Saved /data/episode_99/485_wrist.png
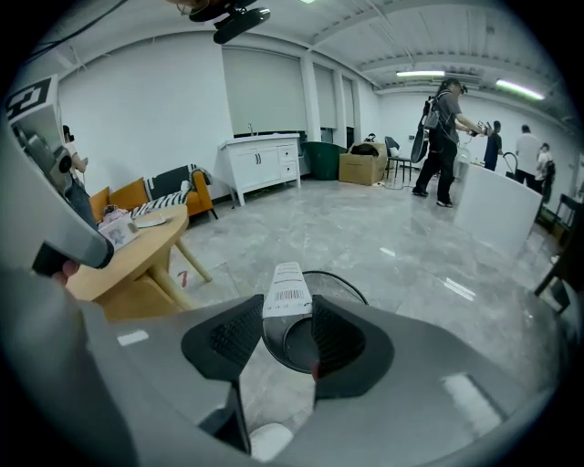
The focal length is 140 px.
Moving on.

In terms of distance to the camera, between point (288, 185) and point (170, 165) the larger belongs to point (288, 185).
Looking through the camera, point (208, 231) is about 119cm away.
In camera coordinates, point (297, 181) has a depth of 204cm.
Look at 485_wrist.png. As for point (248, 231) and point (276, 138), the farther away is point (276, 138).
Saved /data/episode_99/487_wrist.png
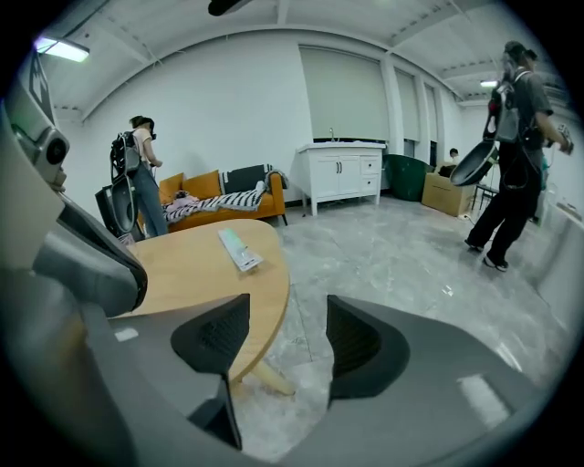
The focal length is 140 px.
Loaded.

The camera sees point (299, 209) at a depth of 189cm.
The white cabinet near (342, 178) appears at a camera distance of 148cm.
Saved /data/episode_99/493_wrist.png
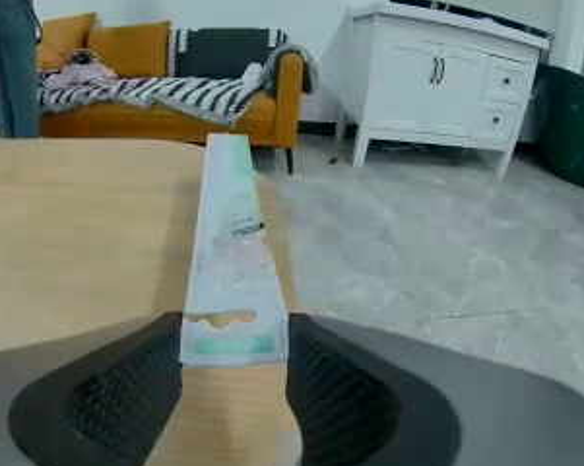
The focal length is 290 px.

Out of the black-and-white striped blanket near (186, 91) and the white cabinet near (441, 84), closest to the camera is the black-and-white striped blanket.
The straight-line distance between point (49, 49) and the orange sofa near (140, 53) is 60cm.
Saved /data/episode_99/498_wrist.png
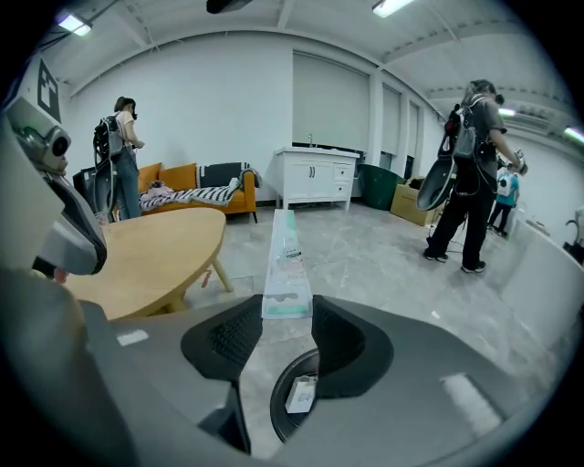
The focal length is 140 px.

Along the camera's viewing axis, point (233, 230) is 132cm out.
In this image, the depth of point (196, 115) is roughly 127cm.
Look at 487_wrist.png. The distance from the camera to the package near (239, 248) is 30cm.
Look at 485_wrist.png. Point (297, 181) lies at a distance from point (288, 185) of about 29cm.
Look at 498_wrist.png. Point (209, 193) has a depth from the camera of 121cm.
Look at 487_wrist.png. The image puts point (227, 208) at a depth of 122cm.
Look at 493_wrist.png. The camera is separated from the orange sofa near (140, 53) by 128cm.
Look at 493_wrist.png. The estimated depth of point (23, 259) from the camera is 18cm.
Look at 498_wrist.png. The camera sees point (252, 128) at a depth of 155cm.
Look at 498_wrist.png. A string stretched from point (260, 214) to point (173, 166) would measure 139cm.
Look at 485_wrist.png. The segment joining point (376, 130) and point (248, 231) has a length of 495cm.
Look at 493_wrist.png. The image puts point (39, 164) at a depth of 30cm.
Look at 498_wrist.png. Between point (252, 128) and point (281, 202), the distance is 112cm.
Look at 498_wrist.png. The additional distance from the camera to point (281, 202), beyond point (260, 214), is 34cm.
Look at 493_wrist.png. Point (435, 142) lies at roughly 147cm from the camera.
